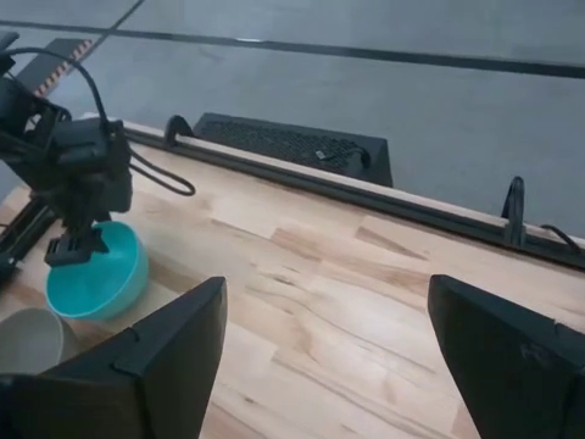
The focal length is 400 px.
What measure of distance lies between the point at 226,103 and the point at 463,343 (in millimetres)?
2330

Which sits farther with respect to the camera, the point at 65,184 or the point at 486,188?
the point at 486,188

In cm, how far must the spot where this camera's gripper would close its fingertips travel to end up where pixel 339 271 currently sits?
43.6

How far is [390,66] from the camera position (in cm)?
207.4

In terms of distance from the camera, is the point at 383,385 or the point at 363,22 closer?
the point at 383,385

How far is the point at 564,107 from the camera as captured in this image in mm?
1645

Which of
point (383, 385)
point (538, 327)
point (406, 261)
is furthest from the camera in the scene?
point (406, 261)

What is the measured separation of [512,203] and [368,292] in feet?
0.684

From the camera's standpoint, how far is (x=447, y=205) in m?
0.543

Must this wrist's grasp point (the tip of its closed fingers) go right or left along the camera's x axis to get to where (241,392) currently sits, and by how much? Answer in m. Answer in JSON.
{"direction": "left", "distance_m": 0.072}

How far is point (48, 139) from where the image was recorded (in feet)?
1.438

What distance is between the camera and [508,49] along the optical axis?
6.287ft

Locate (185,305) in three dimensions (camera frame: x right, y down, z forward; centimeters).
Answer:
(-2.3, 1.9, 8.6)

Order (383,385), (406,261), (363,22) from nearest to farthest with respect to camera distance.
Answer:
(383,385), (406,261), (363,22)

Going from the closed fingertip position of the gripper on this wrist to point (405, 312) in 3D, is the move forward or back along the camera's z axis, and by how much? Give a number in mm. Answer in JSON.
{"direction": "forward", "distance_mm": 376}

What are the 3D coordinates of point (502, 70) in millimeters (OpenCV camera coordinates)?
(985, -700, 1851)

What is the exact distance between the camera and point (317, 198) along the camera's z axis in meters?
0.616

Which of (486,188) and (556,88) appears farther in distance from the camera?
(556,88)

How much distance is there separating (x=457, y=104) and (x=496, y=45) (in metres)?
0.441

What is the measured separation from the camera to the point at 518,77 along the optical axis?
1798 millimetres

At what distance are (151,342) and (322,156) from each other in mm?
962

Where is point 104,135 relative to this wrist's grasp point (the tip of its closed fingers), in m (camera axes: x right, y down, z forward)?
(-0.226, -0.115, 0.342)

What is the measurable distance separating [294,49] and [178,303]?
2525 mm

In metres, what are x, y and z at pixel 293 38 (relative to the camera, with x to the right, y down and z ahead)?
(0.003, -1.123, 2.458)

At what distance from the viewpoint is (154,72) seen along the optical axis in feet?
8.784

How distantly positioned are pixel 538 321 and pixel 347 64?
7.508 ft

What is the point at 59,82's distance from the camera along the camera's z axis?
3044 mm
